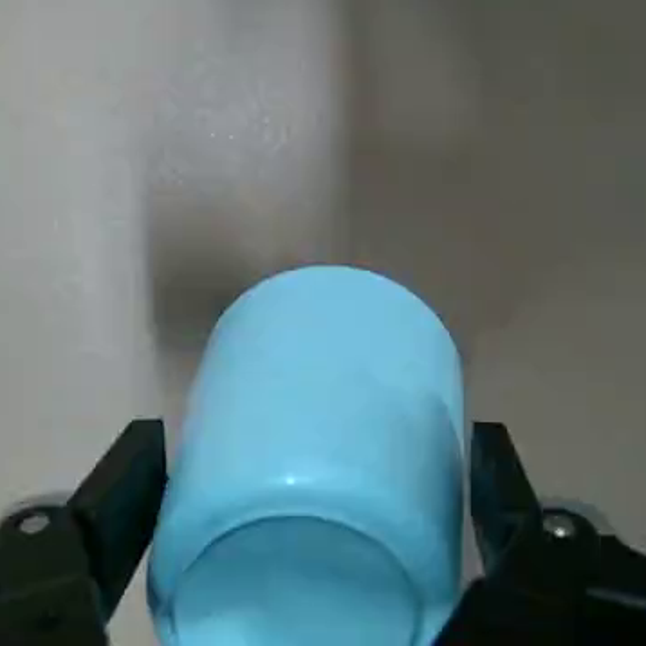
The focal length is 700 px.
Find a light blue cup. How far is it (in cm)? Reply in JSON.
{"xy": [309, 529], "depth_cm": 11.2}
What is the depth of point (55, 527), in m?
0.103
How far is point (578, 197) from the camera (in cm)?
18.3
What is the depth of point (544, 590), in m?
0.084
